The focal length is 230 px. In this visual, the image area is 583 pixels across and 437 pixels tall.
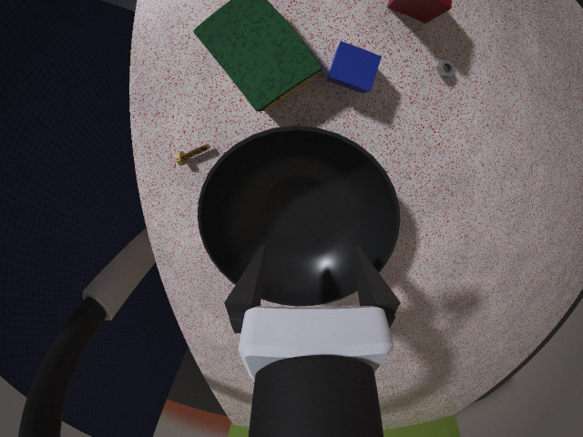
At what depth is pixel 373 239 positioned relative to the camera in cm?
21.3

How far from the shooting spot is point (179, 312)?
13.51 inches

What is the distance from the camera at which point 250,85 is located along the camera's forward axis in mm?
161

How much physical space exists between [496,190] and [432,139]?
12.1cm

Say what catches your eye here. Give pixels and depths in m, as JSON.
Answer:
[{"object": "nut", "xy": [449, 67], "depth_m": 0.155}, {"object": "sponge", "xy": [258, 51], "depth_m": 0.148}, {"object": "block", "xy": [353, 67], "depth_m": 0.149}, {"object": "bowl", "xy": [298, 212], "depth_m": 0.238}, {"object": "bolt", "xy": [186, 156], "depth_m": 0.212}]

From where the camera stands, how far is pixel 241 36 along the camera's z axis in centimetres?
14.2

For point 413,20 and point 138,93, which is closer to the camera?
point 413,20

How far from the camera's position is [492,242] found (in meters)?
0.24

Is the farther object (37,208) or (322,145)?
(37,208)

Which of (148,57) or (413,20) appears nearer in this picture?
(413,20)

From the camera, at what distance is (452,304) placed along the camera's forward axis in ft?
0.97

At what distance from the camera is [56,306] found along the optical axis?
1.094 ft

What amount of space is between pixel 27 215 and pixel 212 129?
1.585ft

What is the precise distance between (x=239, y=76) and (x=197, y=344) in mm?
449

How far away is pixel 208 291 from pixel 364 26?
36.7cm

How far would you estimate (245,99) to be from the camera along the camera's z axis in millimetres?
194

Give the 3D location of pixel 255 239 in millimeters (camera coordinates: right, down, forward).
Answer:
(-38, 23, 246)

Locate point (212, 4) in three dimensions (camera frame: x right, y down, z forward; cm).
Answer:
(-7.5, -20.4, 14.8)
